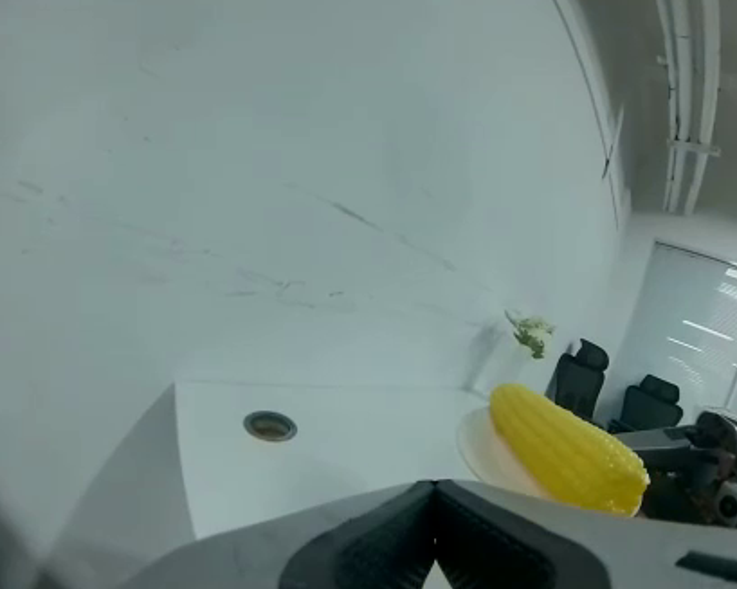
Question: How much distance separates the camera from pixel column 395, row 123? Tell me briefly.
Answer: That's 18.5 in.

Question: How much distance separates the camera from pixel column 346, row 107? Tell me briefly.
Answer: That's 16.4 in.

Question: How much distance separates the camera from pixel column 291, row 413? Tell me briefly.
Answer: That's 15.3 in.

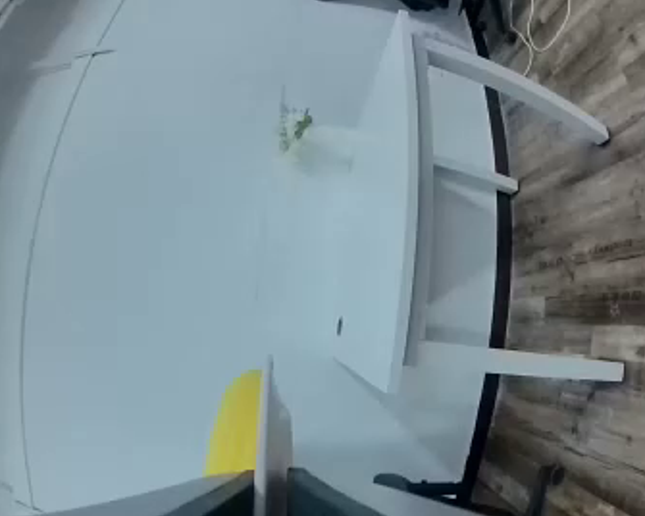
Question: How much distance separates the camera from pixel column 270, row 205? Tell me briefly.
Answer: That's 46.7 in.

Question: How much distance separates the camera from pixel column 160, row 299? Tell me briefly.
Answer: That's 40.9 in.

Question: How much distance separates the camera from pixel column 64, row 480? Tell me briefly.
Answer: That's 30.0 in.

